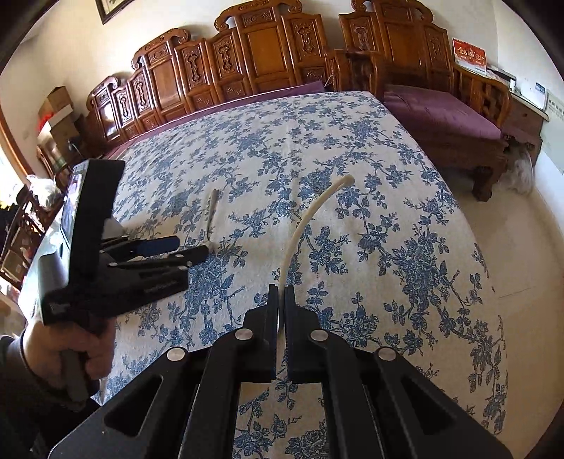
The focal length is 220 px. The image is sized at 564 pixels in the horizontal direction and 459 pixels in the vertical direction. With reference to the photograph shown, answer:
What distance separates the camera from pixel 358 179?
0.282 metres

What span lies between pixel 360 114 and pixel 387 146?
0.154m

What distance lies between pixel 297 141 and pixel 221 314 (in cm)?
32.3

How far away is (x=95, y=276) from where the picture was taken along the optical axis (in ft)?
0.327

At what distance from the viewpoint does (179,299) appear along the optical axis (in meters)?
0.223

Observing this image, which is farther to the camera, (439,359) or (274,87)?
(274,87)

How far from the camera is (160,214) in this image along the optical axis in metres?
0.333

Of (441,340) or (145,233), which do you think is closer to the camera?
(441,340)

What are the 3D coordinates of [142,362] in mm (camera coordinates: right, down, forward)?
(-157, 141, 181)

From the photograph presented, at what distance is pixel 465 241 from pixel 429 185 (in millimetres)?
101

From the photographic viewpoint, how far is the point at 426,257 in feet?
0.627

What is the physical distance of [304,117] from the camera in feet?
1.469

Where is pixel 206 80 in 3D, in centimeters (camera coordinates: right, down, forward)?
(-46.8, -98.9, 104.1)

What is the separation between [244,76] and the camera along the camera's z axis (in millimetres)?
1015

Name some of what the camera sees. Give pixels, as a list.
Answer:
- white ceramic spoon (310,212)

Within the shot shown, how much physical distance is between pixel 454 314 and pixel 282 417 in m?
0.182

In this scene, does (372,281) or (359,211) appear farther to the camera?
(359,211)

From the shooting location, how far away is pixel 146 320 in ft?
0.701
